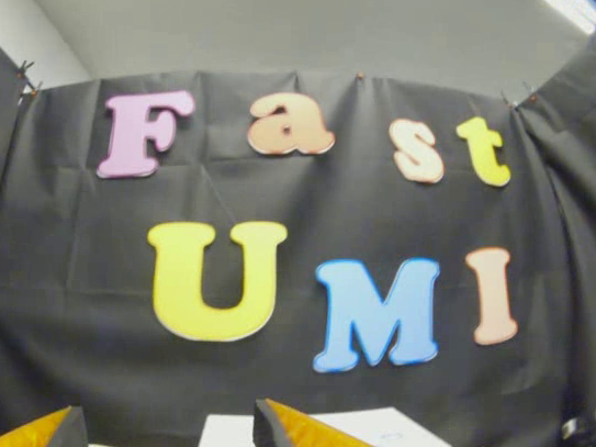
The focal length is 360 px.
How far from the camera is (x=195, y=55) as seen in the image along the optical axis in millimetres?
2333

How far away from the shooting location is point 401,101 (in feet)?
3.928

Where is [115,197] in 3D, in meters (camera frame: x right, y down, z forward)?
(-0.502, -0.092, 0.885)

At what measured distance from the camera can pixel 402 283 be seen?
3.101 ft

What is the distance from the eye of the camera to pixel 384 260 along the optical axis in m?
0.961

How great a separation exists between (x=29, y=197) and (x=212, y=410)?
862 millimetres

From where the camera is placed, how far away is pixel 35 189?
82.3 centimetres

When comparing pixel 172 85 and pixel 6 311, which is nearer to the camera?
pixel 6 311

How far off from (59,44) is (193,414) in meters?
2.754

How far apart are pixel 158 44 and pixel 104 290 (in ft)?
7.467

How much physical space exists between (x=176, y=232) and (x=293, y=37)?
6.805 ft

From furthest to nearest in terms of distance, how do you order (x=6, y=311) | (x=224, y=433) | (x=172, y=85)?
(x=172, y=85) > (x=6, y=311) > (x=224, y=433)

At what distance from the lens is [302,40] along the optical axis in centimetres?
225.6

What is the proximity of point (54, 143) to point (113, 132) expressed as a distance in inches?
8.19

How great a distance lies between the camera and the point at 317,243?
945mm

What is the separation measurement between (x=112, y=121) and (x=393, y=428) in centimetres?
122.4

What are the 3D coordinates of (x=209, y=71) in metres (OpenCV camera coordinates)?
(-0.270, -0.621, 1.130)

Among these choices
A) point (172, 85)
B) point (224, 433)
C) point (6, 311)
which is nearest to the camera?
point (224, 433)

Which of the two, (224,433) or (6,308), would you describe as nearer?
(224,433)

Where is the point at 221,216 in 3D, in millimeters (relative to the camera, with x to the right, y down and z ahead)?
(-204, -20, 923)

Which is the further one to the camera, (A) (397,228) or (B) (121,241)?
(A) (397,228)

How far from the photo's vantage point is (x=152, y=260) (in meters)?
0.832

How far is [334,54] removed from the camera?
7.832ft
